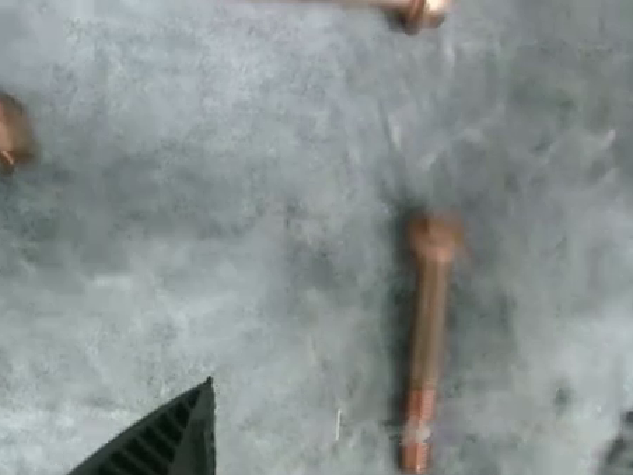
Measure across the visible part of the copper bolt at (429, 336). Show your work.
Physical size ≈ 7.5 cm
Edges: (424, 471), (434, 217)
Size in the image = √((434 − 424)² + (471 − 217)²) = 254 px
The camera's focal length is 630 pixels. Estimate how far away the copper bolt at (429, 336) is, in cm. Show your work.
Depth = focal length × physical size / size in the image = 630 × 7.5 / 254 = 18.6 cm
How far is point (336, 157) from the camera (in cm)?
18.5
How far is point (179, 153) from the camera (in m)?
0.18
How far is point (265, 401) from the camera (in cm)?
18.4
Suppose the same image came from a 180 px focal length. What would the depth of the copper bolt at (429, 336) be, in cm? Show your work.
Depth = focal length × physical size / size in the image = 180 × 7.5 / 254 = 5.3 cm
